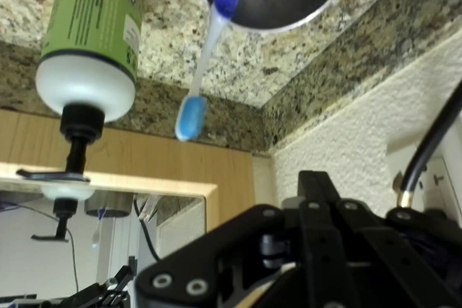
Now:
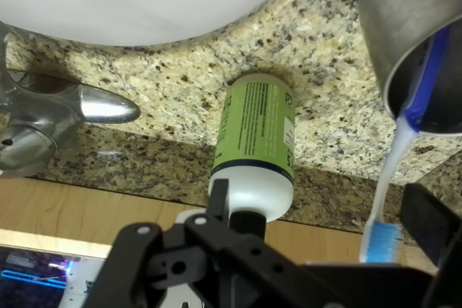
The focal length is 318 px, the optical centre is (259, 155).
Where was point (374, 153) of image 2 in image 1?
[228, 71]
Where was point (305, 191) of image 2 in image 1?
[163, 106]
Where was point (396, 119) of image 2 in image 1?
[209, 7]
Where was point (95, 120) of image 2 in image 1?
out of view
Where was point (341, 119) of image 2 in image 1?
[194, 32]
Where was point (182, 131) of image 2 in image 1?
[10, 29]
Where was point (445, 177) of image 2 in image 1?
[286, 97]
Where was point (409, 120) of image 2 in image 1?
[218, 7]
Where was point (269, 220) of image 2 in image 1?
[109, 117]
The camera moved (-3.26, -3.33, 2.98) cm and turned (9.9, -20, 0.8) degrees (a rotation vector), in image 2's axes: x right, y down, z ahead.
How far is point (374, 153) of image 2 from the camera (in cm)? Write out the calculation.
Same point in image 1: (228, 71)
Lens distortion: small
With the camera's turn undone = (228, 71) rotated by (-9.9, 20, -0.8) degrees = (340, 126)
Shift in x = 340 - 374 = -34 px
Pixels from centre = 340 - 259 = 81 px
Depth = (focal length * move right - pixels from centre * move ahead) / shift = (318 * (-3.26) - 81 * 2.98) / (-34) = (-1036.68 - 241.38) / (-34) = -1278.06 / (-34) = 37.6 cm
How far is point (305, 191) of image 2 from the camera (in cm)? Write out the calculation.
Same point in image 1: (163, 106)
Lens distortion: small
With the camera's turn undone = (163, 106) rotated by (-9.9, 20, -0.8) degrees = (277, 163)
Shift in x = 277 - 305 = -28 px
Pixels from centre = 277 - 259 = 18 px
Depth = (focal length * move right - pixels from centre * move ahead) / shift = (318 * (-3.26) - 18 * 2.98) / (-28) = (-1036.68 - 53.64) / (-28) = -1090.32 / (-28) = 38.9 cm
